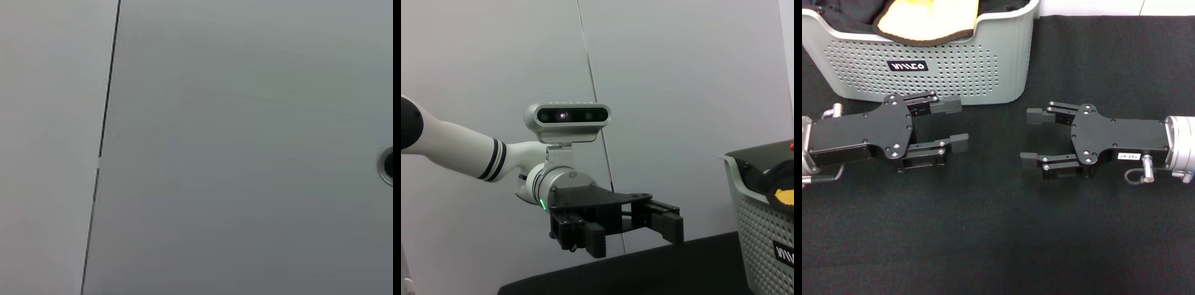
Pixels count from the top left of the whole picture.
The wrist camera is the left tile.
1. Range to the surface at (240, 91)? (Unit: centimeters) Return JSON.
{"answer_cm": 89.2}
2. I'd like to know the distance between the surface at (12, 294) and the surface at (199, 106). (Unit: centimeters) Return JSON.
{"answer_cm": 30.0}
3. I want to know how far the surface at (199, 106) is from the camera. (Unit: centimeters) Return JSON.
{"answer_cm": 89.9}
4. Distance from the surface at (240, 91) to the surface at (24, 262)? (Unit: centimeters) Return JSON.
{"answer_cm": 31.4}
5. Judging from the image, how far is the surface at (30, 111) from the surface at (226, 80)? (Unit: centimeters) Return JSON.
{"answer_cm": 24.7}
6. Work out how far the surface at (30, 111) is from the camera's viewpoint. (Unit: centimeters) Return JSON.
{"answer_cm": 76.1}
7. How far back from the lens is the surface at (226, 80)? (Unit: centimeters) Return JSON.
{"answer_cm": 89.4}
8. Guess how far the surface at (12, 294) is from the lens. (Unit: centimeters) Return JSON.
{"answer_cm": 77.8}
